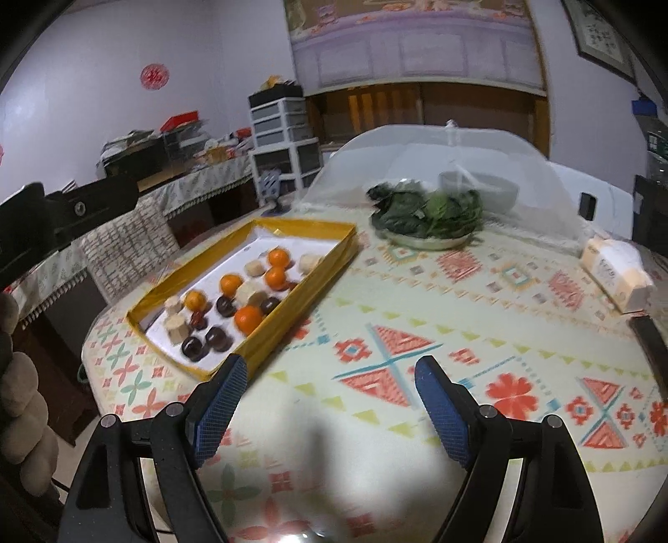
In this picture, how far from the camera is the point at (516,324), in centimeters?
roughly 23.2 centimeters

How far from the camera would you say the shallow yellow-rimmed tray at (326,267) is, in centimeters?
roughly 32.2 centimeters

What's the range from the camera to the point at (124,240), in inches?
roughly 30.1 inches

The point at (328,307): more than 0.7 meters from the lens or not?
no

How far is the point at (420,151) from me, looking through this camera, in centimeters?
roughly 51.9 centimeters

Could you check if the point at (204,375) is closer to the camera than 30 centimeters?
yes

